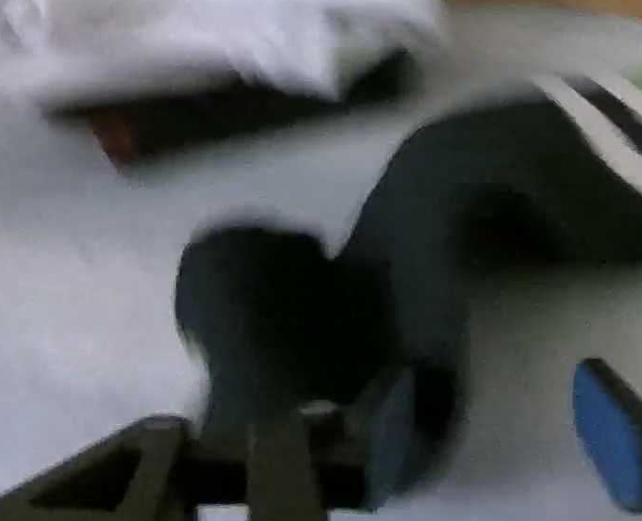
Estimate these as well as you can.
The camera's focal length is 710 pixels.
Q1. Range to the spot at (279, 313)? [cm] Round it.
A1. 19 cm

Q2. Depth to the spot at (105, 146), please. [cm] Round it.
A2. 31 cm

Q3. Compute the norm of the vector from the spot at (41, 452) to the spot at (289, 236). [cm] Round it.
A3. 11 cm

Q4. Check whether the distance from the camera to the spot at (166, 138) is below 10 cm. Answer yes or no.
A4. No

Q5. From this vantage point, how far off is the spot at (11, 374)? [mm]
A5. 236 mm

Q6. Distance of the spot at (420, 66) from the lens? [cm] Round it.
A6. 38 cm

